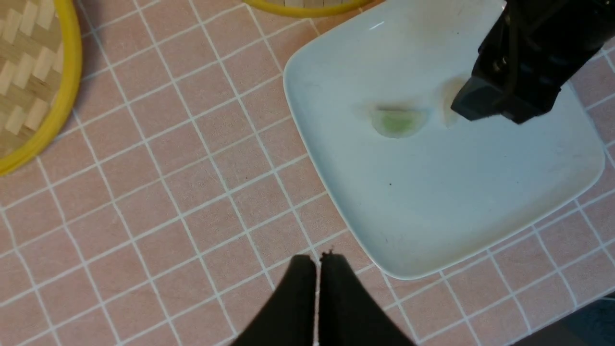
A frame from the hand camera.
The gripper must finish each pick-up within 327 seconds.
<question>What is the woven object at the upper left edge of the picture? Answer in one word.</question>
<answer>Basket</answer>
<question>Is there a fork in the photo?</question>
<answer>No, there is no fork in view.</answer>
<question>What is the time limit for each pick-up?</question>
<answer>327 seconds</answer>
<question>distance camera the plate @ (432,202)
Reply in plain English.</question>
<answer>I'd say 40.0 cm.</answer>
<question>ok so point (333,303) and point (195,238), which one is further away from the camera in this shot
Reply in plain English.</question>
<answer>Point (195,238).</answer>
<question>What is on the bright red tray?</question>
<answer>The tray is white rather than red, and it holds a small green and whitish item and a pale item partly hidden by the gripper.</answer>
